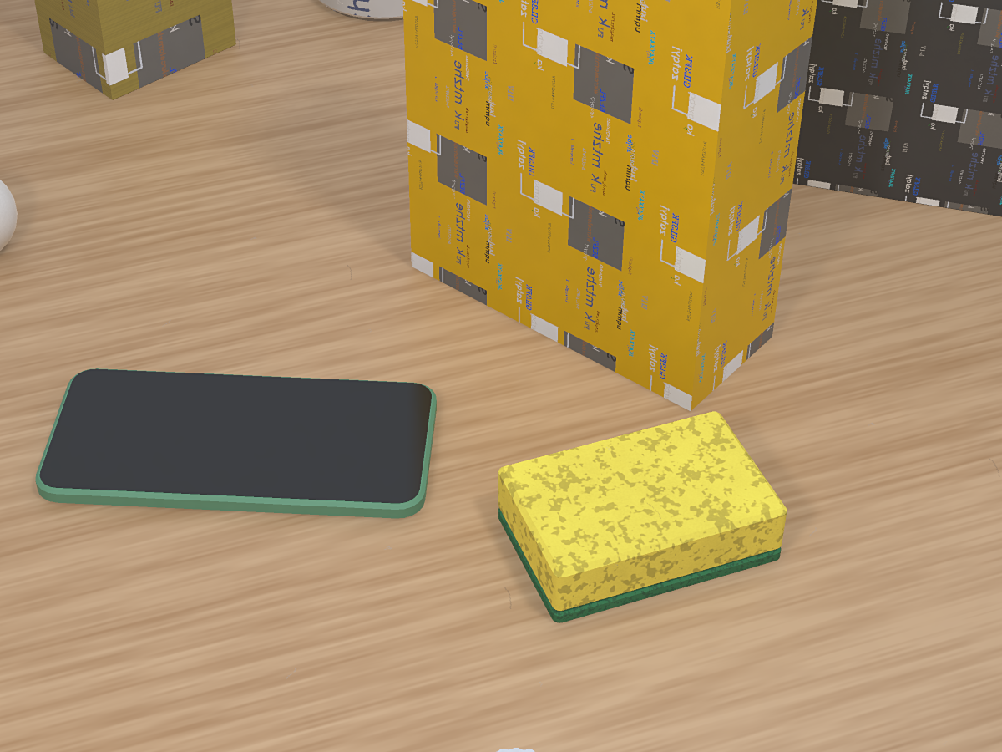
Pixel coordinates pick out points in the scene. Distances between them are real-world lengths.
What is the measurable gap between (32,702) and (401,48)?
1.532 feet

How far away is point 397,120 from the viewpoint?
96.1cm

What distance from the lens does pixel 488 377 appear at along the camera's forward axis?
2.659 ft

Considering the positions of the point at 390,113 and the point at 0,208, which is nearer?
the point at 0,208

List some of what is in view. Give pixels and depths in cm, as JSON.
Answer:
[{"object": "phone", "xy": [240, 444], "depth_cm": 76.6}]

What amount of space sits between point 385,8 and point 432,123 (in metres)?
0.243

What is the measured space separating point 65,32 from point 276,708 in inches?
17.82

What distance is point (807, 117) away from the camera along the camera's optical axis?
89.4 centimetres

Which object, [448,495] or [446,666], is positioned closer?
[446,666]

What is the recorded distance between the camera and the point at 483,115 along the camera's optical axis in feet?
2.560

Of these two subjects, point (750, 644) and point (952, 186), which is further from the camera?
point (952, 186)

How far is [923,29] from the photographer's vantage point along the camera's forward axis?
0.848 meters

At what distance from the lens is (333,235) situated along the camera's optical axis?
34.93 inches

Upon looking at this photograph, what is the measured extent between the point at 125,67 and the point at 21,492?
0.298m

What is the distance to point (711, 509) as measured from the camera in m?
0.711

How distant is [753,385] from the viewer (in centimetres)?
80.7

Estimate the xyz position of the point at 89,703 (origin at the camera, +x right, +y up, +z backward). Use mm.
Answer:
(-150, -119, -674)

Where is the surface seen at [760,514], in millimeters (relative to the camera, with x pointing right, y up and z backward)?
(99, -53, -709)
